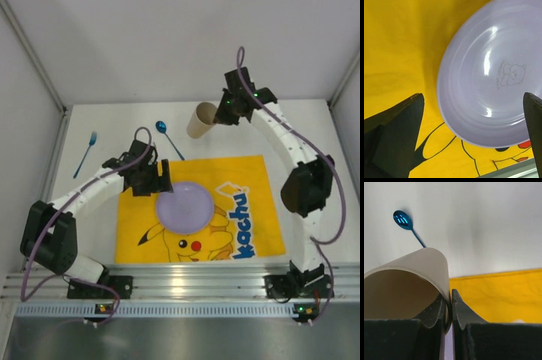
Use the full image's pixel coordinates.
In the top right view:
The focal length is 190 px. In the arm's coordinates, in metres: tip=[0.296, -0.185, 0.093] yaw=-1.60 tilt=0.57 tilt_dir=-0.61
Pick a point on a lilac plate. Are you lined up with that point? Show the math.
Lilac plate: pixel (513, 63)
Going straight down, the gripper lands at: (454, 70)
Gap right in the picture ≈ 0.077 m
Gap up in the picture ≈ -0.005 m (measured in the arm's xy plane; from this camera angle, the point appears above the landing spot)
Picture right, in the arm's axes = (cos(yaw), sin(yaw)) = (cos(-1.60), sin(-1.60)) = (-0.029, -1.000)
Picture up, in the arm's axes = (-sin(yaw), cos(yaw)) = (1.000, -0.029)
Move = gap right × picture right + gap up × picture up = 0.077 × (-0.029, -1.000) + (-0.005) × (1.000, -0.029) = (-0.007, -0.077) m
New position = tip + move = (0.296, -0.185) + (-0.007, -0.077) = (0.289, -0.262) m
Length of the move = √((-0.007)² + (-0.077)²) = 0.077 m
Lined up (within 0.02 m)? 0.077 ≥ 0.02, so no
